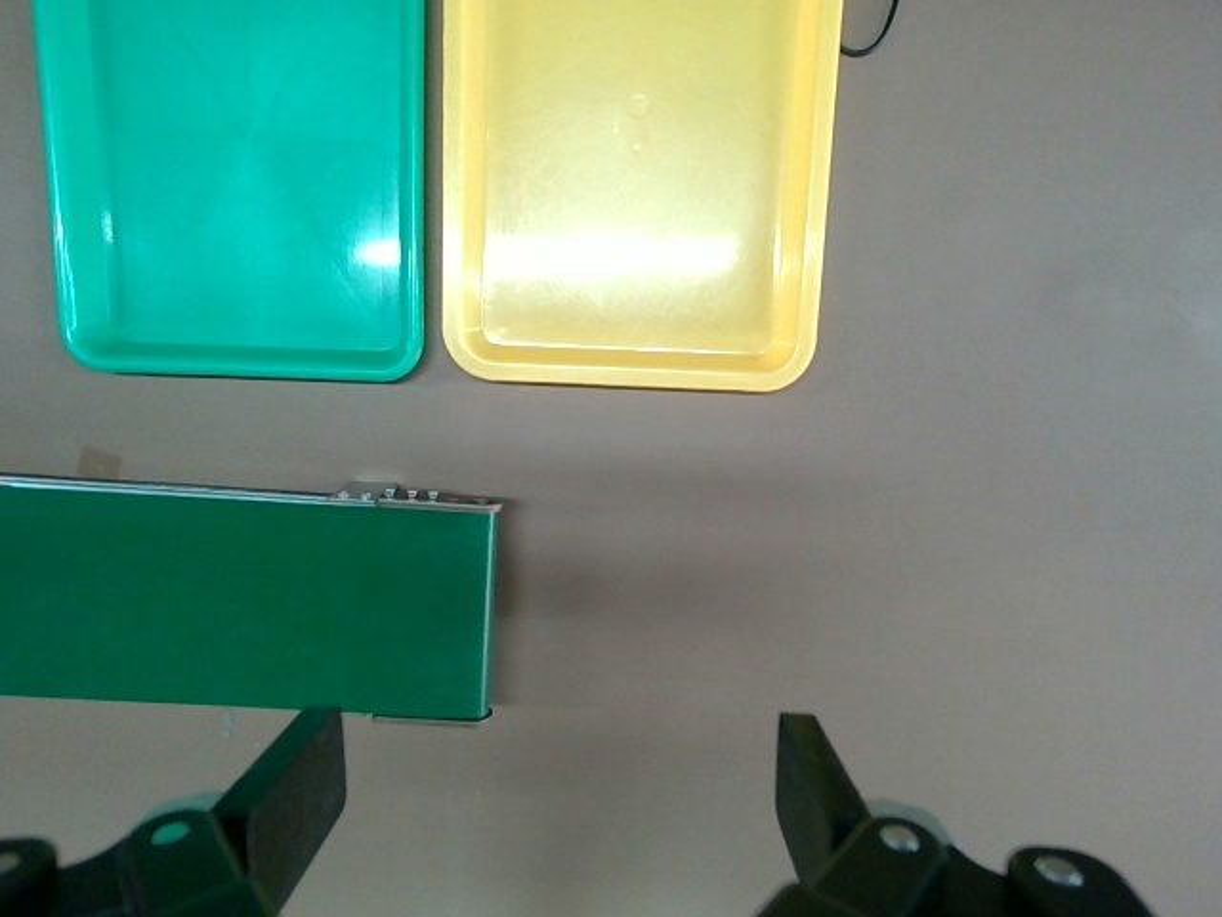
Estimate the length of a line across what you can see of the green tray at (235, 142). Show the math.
Actual span ≈ 25.0 cm
Edges: (50, 191), (421, 191)
Span in pixels = 421 - 50 = 371 px
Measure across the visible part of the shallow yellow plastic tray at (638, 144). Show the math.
Actual span ≈ 26.2 cm
Edges: (445, 192), (825, 196)
Span in pixels = √((825 - 445)² + (196 - 192)²) = 380 px
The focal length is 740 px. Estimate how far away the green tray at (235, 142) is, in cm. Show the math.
Depth = focal length × actual span / span in pixels = 740 × 25.0 / 371 = 49.9 cm
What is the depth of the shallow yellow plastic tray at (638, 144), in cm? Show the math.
Depth = focal length × actual span / span in pixels = 740 × 26.2 / 380 = 51.0 cm
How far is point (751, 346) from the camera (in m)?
0.550
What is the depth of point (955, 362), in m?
0.555
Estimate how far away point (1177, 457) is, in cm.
57.2
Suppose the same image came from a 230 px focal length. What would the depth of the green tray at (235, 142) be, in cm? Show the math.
Depth = focal length × actual span / span in pixels = 230 × 25.0 / 371 = 15.5 cm
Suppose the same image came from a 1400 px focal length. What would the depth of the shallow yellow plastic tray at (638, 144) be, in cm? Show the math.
Depth = focal length × actual span / span in pixels = 1400 × 26.2 / 380 = 96.5 cm
